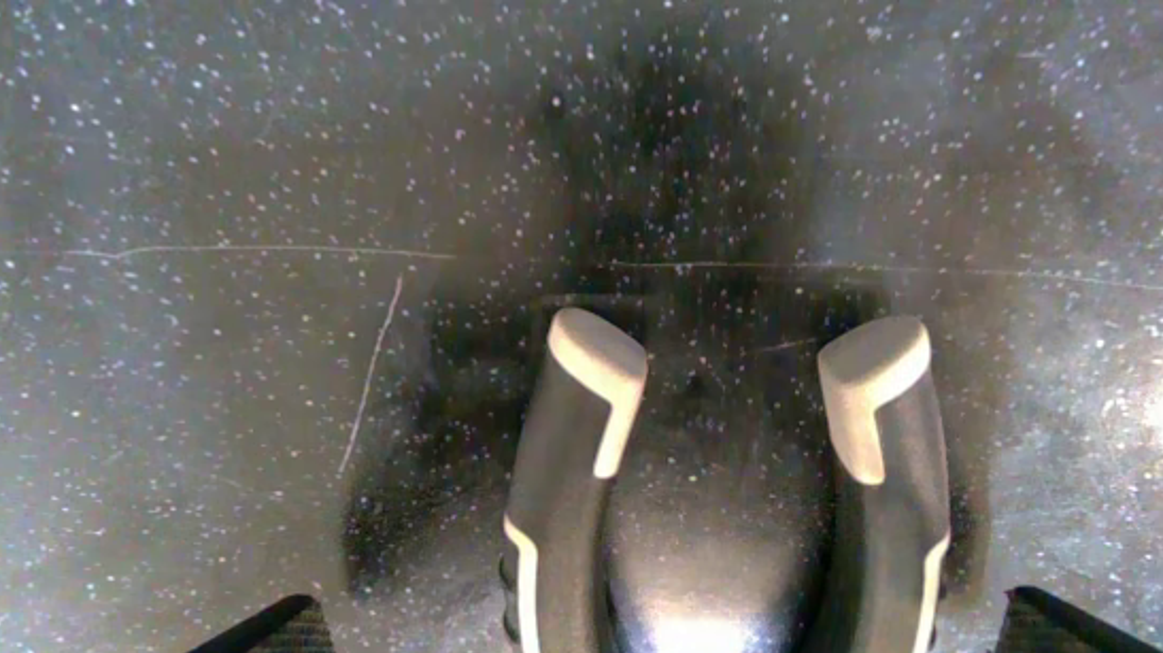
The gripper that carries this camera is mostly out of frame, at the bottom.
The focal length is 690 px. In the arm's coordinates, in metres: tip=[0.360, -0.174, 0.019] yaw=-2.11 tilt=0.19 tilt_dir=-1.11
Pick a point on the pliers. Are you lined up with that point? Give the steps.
Pliers: at (598, 530)
Where the gripper would land: (646, 606)
Error right in the image ≈ -0.006 m
Error up in the image ≈ 0.020 m
Image right, in the arm's axes = (cos(yaw), sin(yaw)) = (cos(-2.11), sin(-2.11)) = (-0.513, -0.858)
Image up, in the arm's axes = (-sin(yaw), cos(yaw)) = (0.858, -0.513)
Move = error right × image right + error up × image up = -0.006 × (-0.513, -0.858) + 0.020 × (0.858, -0.513) = (0.020, -0.005) m
New position = tip + move = (0.360, -0.174) + (0.020, -0.005) = (0.380, -0.179) m
Length of the move = √(0.020² + (-0.005)²) = 0.021 m
Lined up (within 0.02 m)? 0.021 ≥ 0.02, so no
